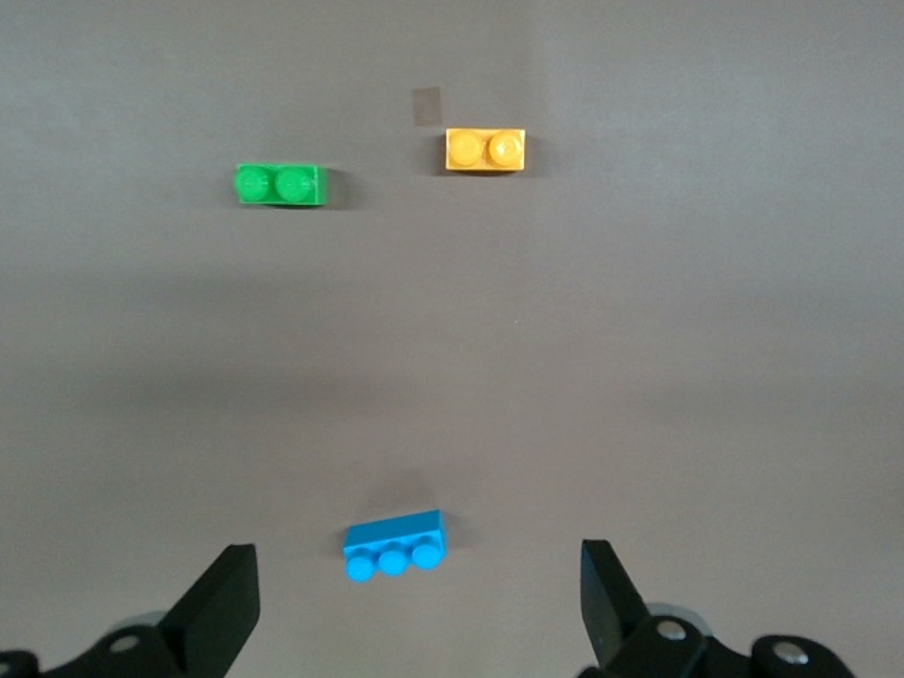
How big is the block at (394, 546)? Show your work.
Real size ≈ 9.7 cm
Opposite edges: (345, 556), (444, 537)
Size in the image = √((444 − 345)² + (556 − 537)²) = 101 px
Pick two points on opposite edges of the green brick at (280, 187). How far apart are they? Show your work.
Real size ≈ 3.1 cm
Opposite edges: (280, 203), (281, 163)
Size in the image = √((281 − 280)² + (203 − 163)²) = 40 px
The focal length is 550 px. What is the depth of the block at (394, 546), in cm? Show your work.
Distance = focal length × real size / size in the image = 550 × 9.7 / 101 = 52.8 cm
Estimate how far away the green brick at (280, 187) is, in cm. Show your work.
Distance = focal length × real size / size in the image = 550 × 3.1 / 40 = 42.6 cm
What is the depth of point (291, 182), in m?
0.43
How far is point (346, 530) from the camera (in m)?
0.56
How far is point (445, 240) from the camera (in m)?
0.49
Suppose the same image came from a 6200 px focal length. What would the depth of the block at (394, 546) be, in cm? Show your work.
Distance = focal length × real size / size in the image = 6200 × 9.7 / 101 = 595.4 cm
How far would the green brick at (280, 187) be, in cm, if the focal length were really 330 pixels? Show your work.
Distance = focal length × real size / size in the image = 330 × 3.1 / 40 = 25.6 cm
